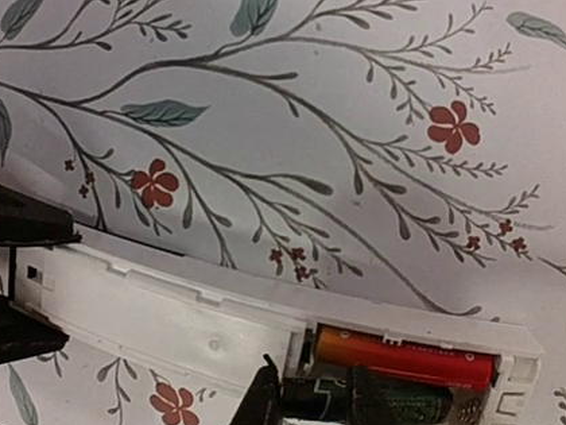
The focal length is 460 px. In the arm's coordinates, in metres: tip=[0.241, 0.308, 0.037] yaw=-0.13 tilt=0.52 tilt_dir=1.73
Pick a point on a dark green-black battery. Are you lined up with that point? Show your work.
Dark green-black battery: pixel (320, 400)
Spot straight below the gripper: (328, 337)
Gap right in the image ≈ 0.005 m
Gap up in the image ≈ 0.003 m
Image right, in the arm's axes = (cos(yaw), sin(yaw)) = (cos(-0.13), sin(-0.13)) = (0.992, -0.130)
Image up, in the arm's axes = (-sin(yaw), cos(yaw)) = (0.130, 0.992)
Move = gap right · image right + gap up · image up = 0.005 · (0.992, -0.130) + 0.003 · (0.130, 0.992) = (0.005, 0.002) m
New position = tip + move = (0.241, 0.308) + (0.005, 0.002) = (0.246, 0.310) m
Distance to move = √(0.005² + 0.002²) = 0.005 m
Lined up (within 0.02 m)? 0.005 < 0.02, so yes
